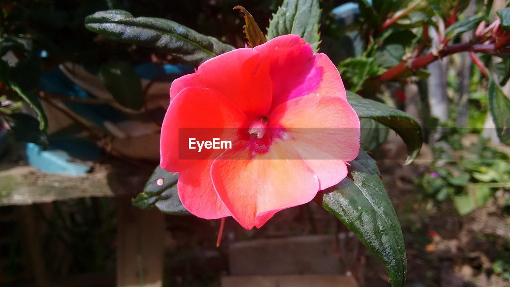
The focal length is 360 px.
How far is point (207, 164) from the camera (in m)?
0.108
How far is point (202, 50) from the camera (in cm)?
13.1
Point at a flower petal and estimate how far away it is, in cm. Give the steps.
Pixel: (261, 181)
Edge pixels: (212, 183), (318, 181)
Size in the image = √((318 - 212)² + (183 - 181)²) = 106 px
Physical size ≈ 3.1 cm
Depth = focal length · physical size / size in the image = 360 · 3.1 / 106 = 10.5 cm
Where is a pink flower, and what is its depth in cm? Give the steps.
Pixel: (260, 131)
Edge pixels: (179, 177), (342, 83)
Size in the image = √((342 - 179)² + (177 - 83)²) = 188 px
Physical size ≈ 5.6 cm
Depth = focal length · physical size / size in the image = 360 · 5.6 / 188 = 10.7 cm
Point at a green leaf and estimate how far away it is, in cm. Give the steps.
Pixel: (156, 35)
Edge pixels: (85, 18), (232, 49)
Size in the image = √((232 - 85)² + (49 - 18)²) = 150 px
Physical size ≈ 5.2 cm
Depth = focal length · physical size / size in the image = 360 · 5.2 / 150 = 12.5 cm
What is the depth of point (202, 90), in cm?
10.0
